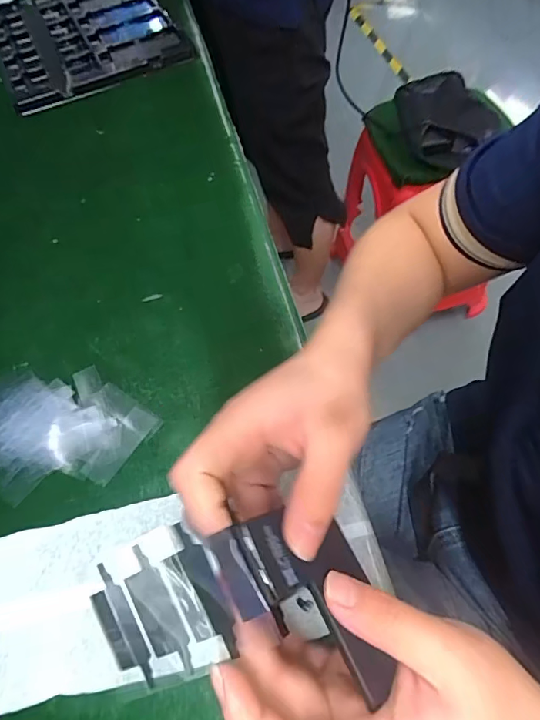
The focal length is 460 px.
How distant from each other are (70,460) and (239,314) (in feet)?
0.518

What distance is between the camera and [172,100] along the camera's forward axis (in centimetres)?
51.5

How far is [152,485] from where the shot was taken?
0.283 meters

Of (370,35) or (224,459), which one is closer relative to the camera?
(224,459)

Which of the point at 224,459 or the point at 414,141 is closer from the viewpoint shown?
the point at 224,459

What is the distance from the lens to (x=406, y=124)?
0.893 meters

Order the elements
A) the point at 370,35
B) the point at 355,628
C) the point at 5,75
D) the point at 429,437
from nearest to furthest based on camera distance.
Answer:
the point at 355,628
the point at 429,437
the point at 5,75
the point at 370,35

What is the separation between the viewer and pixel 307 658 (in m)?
0.206

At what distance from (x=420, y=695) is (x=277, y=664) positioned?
0.052 meters

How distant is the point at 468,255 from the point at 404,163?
636mm

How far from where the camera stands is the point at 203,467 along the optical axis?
0.581ft

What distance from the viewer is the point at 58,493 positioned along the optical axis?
0.283 metres

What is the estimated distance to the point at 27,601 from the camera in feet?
0.825

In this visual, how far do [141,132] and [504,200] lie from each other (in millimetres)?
373

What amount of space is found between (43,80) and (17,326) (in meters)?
0.368

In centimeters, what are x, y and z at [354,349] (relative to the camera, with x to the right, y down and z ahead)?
(4.2, -0.5, 22.9)

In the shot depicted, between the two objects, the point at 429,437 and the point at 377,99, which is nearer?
the point at 429,437

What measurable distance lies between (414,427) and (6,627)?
40.0 cm

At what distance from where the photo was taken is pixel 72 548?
0.872 feet

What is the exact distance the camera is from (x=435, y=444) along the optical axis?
47.0 cm

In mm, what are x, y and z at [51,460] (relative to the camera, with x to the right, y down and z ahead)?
(-145, 66, 295)

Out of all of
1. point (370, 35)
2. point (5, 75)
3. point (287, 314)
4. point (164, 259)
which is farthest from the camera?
point (370, 35)

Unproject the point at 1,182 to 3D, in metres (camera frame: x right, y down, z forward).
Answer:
(-0.266, -0.176, 0.446)
